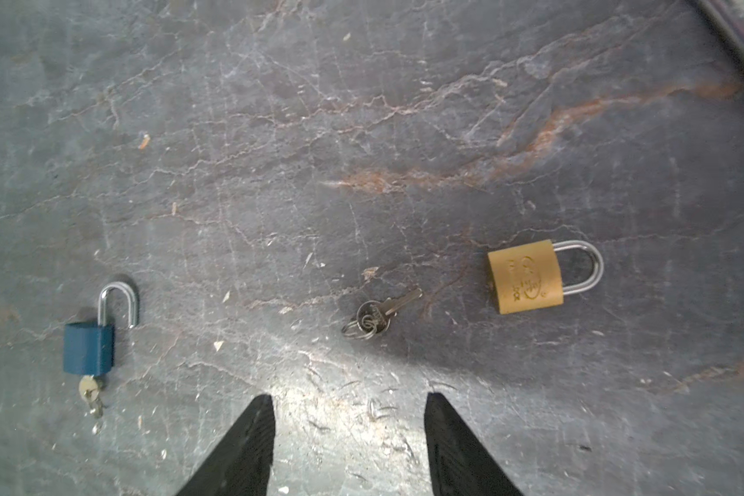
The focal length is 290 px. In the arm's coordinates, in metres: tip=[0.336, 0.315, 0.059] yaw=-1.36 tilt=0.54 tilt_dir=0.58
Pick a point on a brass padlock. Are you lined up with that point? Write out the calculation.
Brass padlock: pixel (524, 266)
Spot straight below the gripper: (367, 365)
Offset right in the picture ≈ 0.065 m
Offset up in the picture ≈ 0.045 m
Picture right, in the arm's axes = (cos(yaw), sin(yaw)) = (cos(-1.36), sin(-1.36)) = (0.209, -0.978)
Picture up, in the arm's axes = (-sin(yaw), cos(yaw)) = (0.978, 0.209)
Move = offset right × picture right + offset up × picture up = 0.065 × (0.209, -0.978) + 0.045 × (0.978, 0.209) = (0.058, -0.054) m
Goal = tip + move = (0.336, 0.315) + (0.058, -0.054) = (0.394, 0.261) m
Distance to move = √(0.058² + (-0.054)²) = 0.079 m
Lined up (within 0.02 m)? 0.079 ≥ 0.02, so no
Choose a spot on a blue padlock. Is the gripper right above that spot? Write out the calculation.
Blue padlock: pixel (90, 337)
Spot straight below the gripper: (367, 365)
Offset right in the picture ≈ -0.151 m
Offset up in the picture ≈ 0.008 m
Picture right, in the arm's axes = (cos(yaw), sin(yaw)) = (cos(-1.36), sin(-1.36)) = (0.209, -0.978)
Picture up, in the arm's axes = (-sin(yaw), cos(yaw)) = (0.978, 0.209)
Move = offset right × picture right + offset up × picture up = -0.151 × (0.209, -0.978) + 0.008 × (0.978, 0.209) = (-0.024, 0.149) m
Goal = tip + move = (0.336, 0.315) + (-0.024, 0.149) = (0.312, 0.464) m
Distance to move = √((-0.024)² + 0.149²) = 0.151 m
Lined up (within 0.02 m)? 0.151 ≥ 0.02, so no
